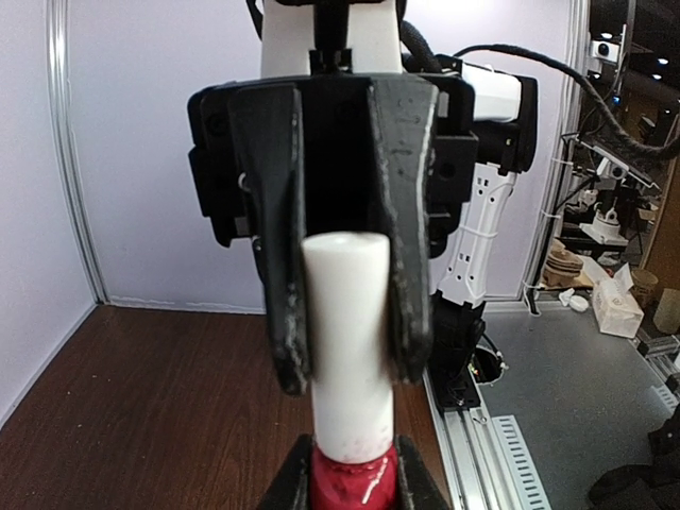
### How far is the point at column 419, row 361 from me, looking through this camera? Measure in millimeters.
Roughly 60 millimeters from the viewpoint.

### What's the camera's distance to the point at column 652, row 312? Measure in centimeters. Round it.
I'd say 198 centimeters.

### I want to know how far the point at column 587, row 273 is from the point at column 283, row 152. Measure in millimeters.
That's roughly 999 millimeters.

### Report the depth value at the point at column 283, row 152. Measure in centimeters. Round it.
Approximately 8 centimeters.

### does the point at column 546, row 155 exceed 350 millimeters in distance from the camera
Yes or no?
yes

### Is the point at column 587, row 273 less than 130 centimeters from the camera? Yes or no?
yes

